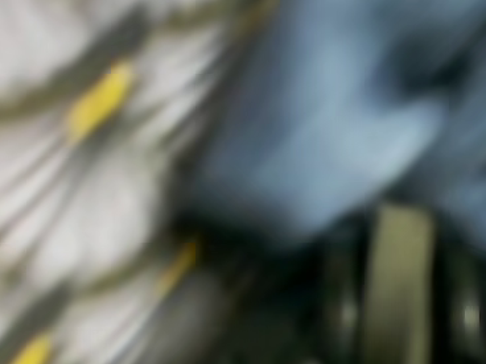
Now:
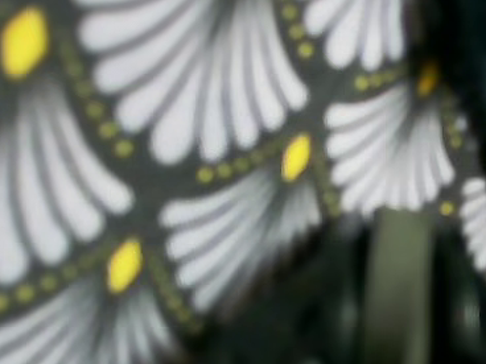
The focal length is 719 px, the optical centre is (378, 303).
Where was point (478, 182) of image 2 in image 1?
out of view
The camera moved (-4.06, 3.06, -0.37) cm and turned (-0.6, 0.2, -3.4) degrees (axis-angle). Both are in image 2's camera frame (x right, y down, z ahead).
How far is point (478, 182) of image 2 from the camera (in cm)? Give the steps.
In image 1: out of view, so can't triangulate
Estimated depth ~ 13.1 cm
